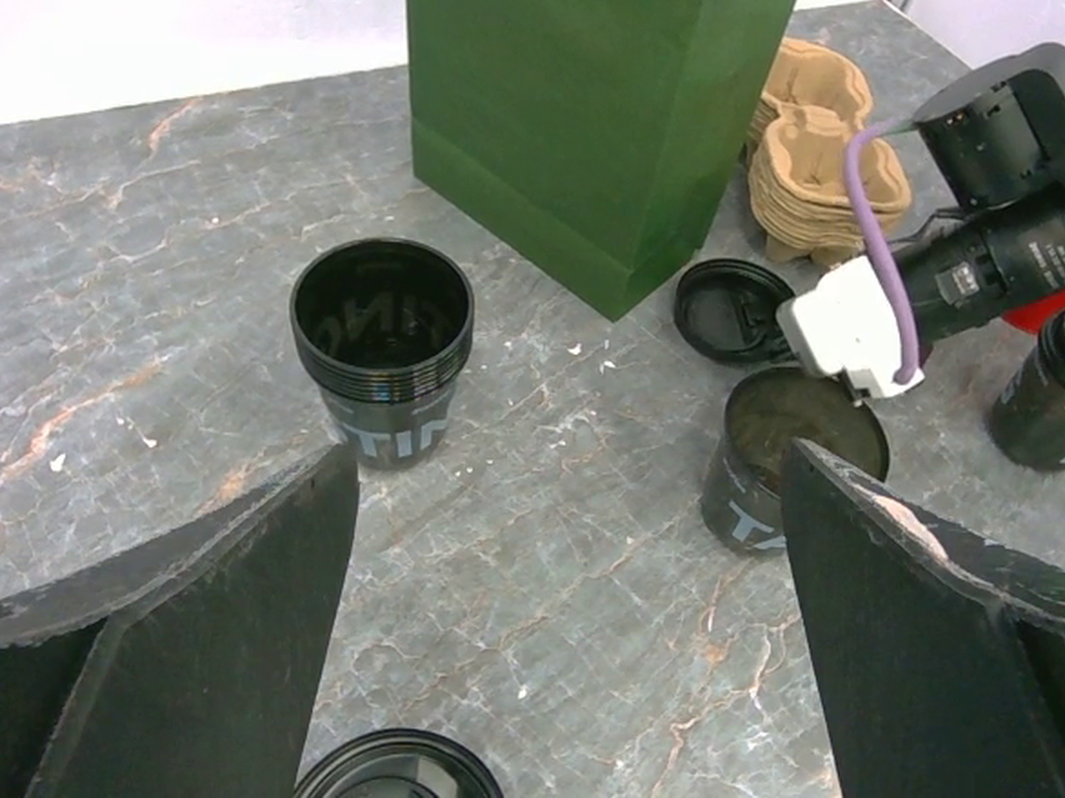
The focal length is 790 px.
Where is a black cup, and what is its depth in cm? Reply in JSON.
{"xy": [384, 293], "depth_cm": 43.4}
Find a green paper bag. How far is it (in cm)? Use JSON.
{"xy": [598, 29], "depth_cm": 41.4}
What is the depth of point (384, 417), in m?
0.39
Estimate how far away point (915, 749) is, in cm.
9.0
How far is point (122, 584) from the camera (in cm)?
8.3
